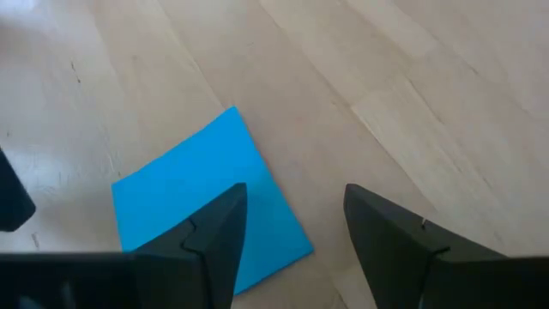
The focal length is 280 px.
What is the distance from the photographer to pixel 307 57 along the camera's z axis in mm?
133

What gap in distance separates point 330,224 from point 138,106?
0.409 feet

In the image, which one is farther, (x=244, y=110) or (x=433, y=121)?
(x=244, y=110)

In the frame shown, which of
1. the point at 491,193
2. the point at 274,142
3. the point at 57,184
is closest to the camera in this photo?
the point at 491,193

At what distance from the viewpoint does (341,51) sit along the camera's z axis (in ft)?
0.418

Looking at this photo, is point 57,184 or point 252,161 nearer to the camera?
point 252,161

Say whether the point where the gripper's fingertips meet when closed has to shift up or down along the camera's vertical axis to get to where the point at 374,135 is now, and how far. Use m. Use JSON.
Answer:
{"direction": "up", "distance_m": 0.026}

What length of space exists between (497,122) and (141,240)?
15.8 centimetres

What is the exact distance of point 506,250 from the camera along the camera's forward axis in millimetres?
89

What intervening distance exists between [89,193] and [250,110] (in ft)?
0.334

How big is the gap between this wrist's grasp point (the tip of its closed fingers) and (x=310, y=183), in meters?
0.010

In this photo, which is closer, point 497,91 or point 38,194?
point 497,91

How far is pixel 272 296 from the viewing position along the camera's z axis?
108mm

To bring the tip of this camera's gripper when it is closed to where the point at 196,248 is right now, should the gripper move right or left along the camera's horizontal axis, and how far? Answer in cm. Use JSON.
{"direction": "left", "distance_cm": 2.7}

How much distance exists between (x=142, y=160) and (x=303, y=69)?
9.5cm

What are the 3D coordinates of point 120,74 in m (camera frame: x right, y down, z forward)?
(-0.096, -0.049, 0.171)

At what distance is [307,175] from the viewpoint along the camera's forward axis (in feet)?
0.383

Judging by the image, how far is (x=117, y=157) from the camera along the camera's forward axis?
15.4cm

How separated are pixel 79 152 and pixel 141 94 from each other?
0.168ft

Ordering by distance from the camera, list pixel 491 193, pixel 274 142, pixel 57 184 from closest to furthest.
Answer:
1. pixel 491 193
2. pixel 274 142
3. pixel 57 184

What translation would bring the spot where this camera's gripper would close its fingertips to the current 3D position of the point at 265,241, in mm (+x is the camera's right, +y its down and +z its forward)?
(-15, 17, 5)

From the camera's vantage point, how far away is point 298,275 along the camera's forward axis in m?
0.107

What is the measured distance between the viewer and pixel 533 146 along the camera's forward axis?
9.4 cm

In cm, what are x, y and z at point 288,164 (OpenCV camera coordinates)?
(0.6, 0.5, 12.1)

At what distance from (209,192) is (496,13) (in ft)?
0.464

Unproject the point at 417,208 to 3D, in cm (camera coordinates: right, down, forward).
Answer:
(5.1, 2.0, 10.1)

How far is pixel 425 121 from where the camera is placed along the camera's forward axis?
108mm
